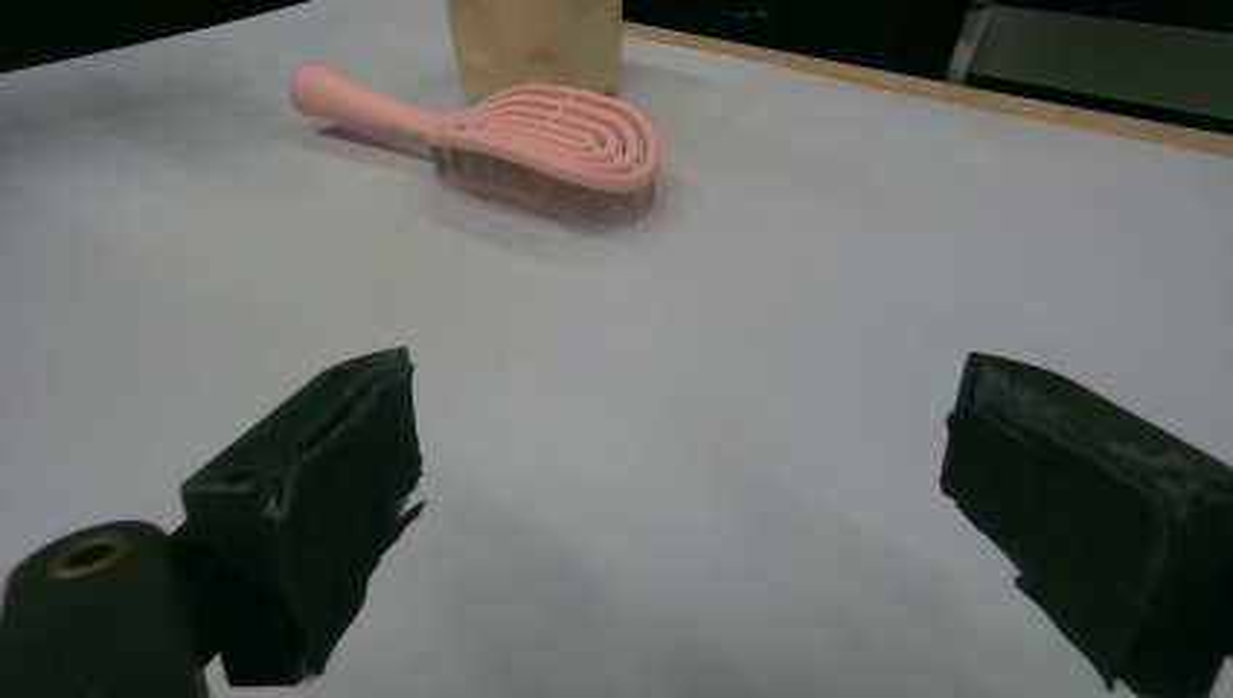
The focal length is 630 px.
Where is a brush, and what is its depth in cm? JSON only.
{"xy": [551, 149], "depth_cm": 28.2}
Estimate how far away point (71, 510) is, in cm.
18.1
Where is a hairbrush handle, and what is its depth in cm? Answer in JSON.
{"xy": [332, 97], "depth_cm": 34.4}
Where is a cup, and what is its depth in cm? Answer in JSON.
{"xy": [524, 39], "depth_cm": 34.1}
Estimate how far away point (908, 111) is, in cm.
38.7
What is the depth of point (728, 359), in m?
0.224
